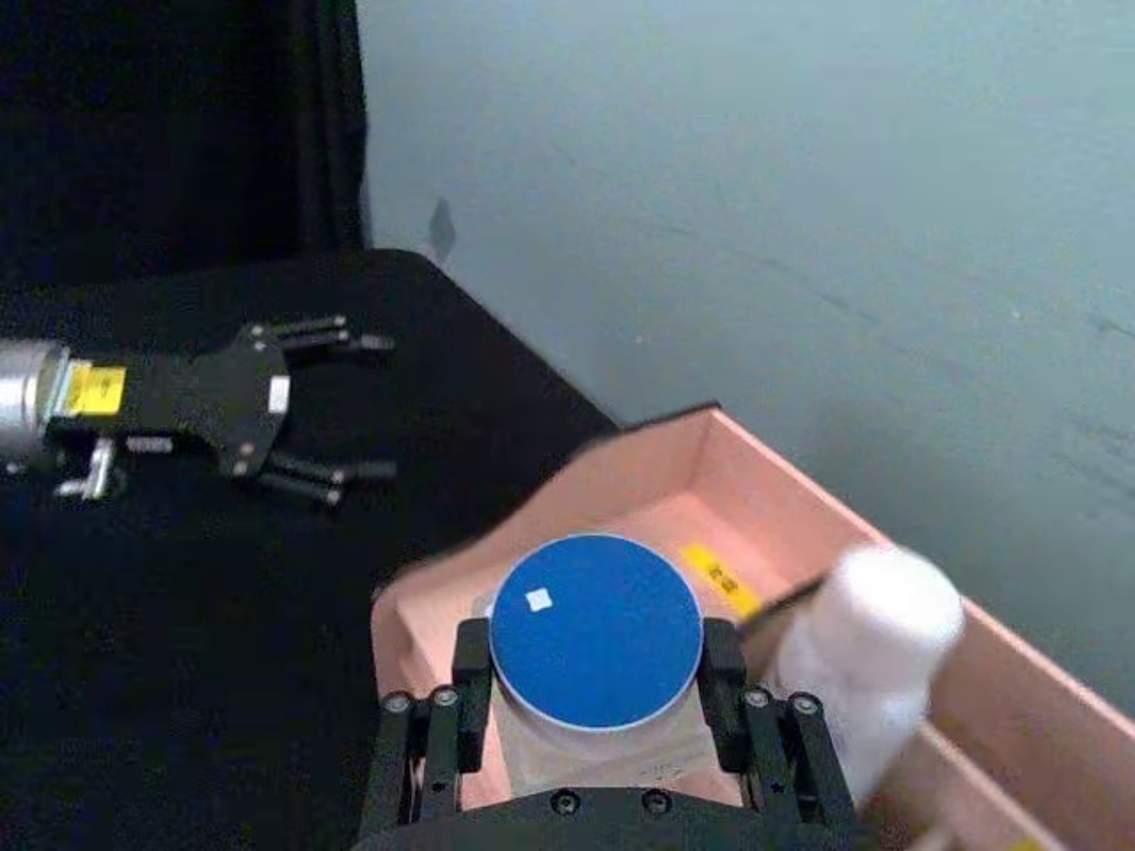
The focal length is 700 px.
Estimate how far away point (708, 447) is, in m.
0.366
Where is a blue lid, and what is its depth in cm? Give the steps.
Location: (596, 619)
Edges: (490, 632), (701, 632)
Size in pixels = 701 − 490 = 211 px
True size ≈ 4.6 cm
Distance from the camera = focal length × true size / size in pixels = 700 × 4.6 / 211 = 15.3 cm
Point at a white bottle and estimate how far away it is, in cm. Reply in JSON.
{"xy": [869, 642], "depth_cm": 18.7}
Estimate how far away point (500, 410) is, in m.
0.584
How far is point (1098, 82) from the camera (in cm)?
26.5
